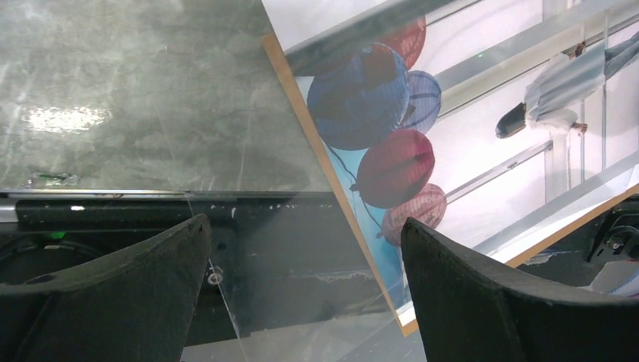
Operator: I need the approach-axis distance from the fingertips to the brown backing board at (269, 41).
Robot: Around 3.4 inches forward.
Operator: Operator check: the brown backing board at (269, 41) left or right of TCP?
Robot: For the brown backing board at (269, 41), it's left.
